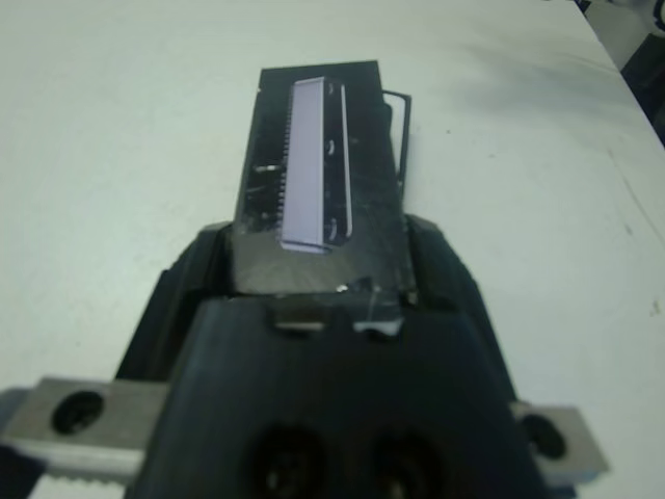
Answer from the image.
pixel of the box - 369,156
